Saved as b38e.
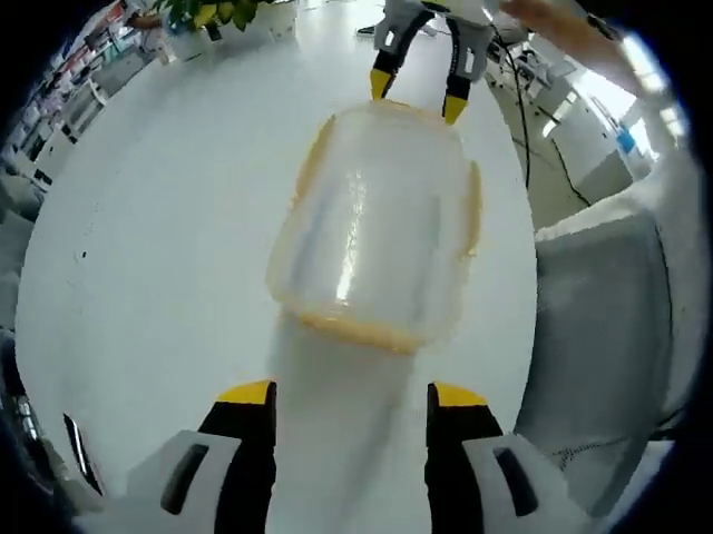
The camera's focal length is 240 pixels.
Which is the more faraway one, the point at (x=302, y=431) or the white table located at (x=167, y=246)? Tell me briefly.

It's the white table located at (x=167, y=246).

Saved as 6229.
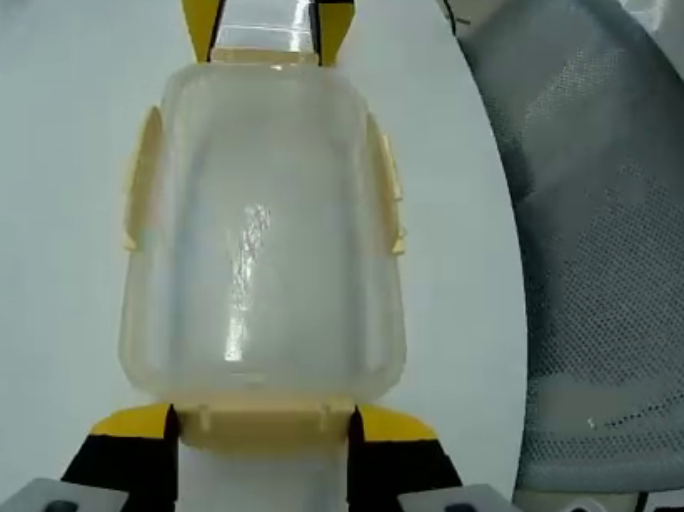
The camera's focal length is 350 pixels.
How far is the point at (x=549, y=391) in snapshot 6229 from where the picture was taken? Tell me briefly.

The point at (x=549, y=391) in snapshot 6229 sits about 21.5 centimetres away.

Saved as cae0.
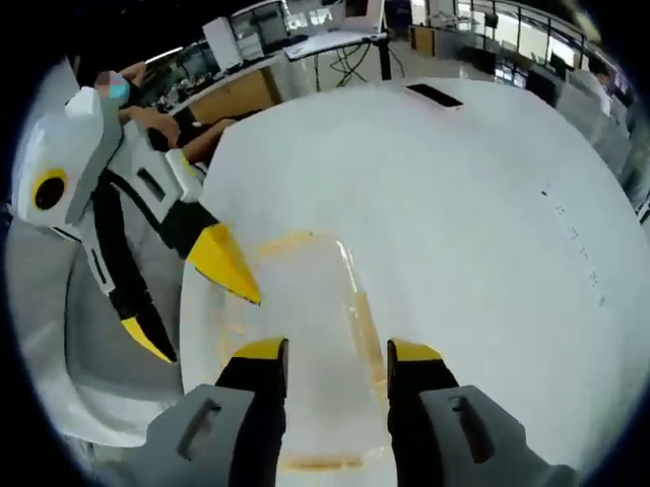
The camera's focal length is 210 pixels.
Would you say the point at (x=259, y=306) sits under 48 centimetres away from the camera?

yes

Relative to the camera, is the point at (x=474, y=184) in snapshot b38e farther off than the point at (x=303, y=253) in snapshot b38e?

yes

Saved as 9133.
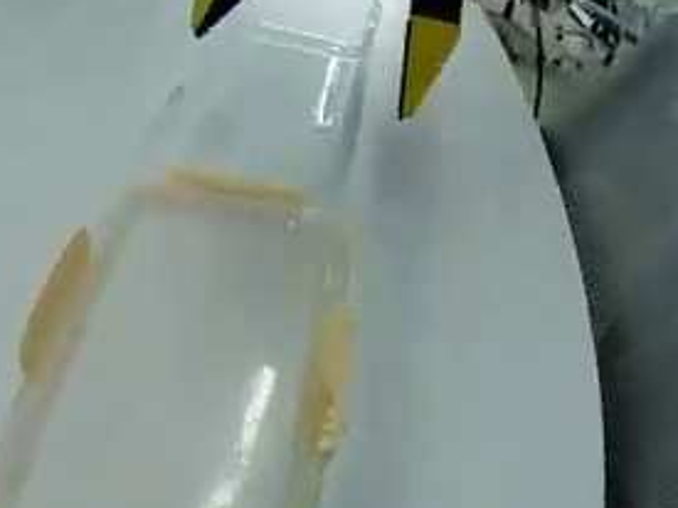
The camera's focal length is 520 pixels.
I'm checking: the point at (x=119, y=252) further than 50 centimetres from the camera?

no

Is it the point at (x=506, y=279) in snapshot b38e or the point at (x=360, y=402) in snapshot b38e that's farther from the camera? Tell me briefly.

The point at (x=506, y=279) in snapshot b38e, it's more distant.

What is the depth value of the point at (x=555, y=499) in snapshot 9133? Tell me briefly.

Maybe 18.6 centimetres.

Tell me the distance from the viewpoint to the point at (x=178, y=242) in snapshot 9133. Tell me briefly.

The depth is 22.2 centimetres.

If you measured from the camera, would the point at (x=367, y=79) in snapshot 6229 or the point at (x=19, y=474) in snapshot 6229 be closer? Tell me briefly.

The point at (x=19, y=474) in snapshot 6229, I think.

